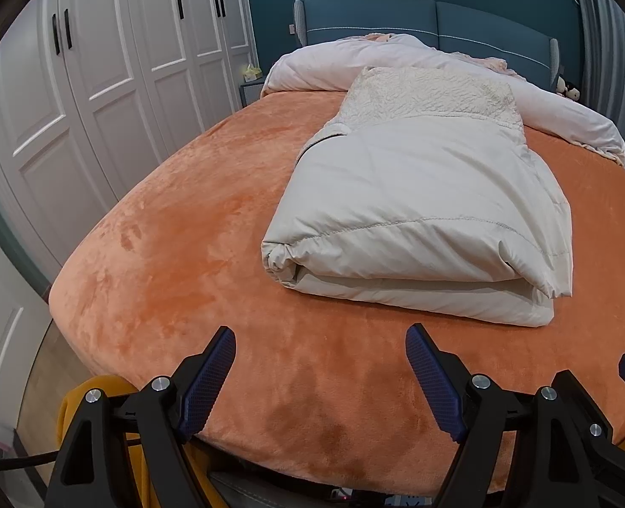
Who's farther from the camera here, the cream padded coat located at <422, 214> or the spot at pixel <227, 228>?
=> the spot at pixel <227, 228>
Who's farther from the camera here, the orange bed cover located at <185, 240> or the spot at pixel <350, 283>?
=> the orange bed cover located at <185, 240>
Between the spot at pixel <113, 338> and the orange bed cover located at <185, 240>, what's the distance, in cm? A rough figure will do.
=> 16 centimetres
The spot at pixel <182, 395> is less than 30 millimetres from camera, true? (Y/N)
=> N
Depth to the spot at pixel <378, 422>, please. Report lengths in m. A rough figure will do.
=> 0.15 metres
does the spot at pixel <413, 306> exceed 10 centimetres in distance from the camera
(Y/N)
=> Y
